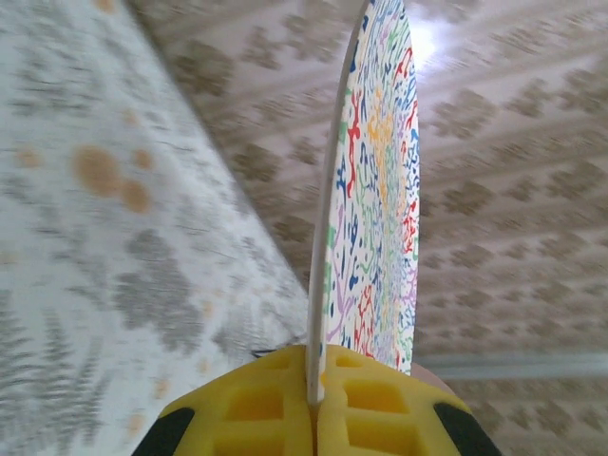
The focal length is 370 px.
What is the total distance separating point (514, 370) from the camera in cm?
87.8

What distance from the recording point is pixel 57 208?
0.247 meters

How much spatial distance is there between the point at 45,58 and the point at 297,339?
19.74 inches

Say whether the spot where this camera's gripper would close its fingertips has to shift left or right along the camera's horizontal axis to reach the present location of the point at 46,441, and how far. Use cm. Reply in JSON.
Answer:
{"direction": "left", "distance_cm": 16.1}

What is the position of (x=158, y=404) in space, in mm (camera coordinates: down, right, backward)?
(149, -126, -310)

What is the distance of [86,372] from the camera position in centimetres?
25.4

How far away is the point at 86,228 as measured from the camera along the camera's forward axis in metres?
0.267

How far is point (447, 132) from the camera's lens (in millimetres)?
455

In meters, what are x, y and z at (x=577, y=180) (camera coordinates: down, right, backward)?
(-0.064, 0.361, -0.490)

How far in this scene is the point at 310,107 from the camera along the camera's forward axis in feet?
1.469

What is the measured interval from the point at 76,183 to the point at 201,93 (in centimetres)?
22.8

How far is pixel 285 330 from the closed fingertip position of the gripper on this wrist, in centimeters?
50.1

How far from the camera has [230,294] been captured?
0.443m

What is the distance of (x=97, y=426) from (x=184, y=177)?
0.779 ft

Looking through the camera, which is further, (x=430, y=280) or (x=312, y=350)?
(x=430, y=280)

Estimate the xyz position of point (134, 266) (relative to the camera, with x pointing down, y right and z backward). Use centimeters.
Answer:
(3.2, -14.5, -30.9)

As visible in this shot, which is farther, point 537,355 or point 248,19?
point 537,355

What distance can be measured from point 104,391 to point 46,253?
0.354 feet

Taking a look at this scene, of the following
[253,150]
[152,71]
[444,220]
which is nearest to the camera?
[152,71]

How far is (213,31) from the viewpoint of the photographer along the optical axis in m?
0.391

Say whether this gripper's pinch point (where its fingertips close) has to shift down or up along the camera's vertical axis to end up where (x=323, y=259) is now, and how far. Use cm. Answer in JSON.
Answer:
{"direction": "up", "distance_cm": 2.8}

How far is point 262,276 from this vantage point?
0.530 meters

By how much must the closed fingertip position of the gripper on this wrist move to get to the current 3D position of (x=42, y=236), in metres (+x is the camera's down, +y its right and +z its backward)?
(-0.030, -0.171, -0.141)

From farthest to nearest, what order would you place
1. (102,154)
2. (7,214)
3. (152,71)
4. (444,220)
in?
(444,220) → (152,71) → (102,154) → (7,214)

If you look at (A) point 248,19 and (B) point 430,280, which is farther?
(B) point 430,280

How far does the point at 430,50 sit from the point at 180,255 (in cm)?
33.3

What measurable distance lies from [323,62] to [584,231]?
0.471m
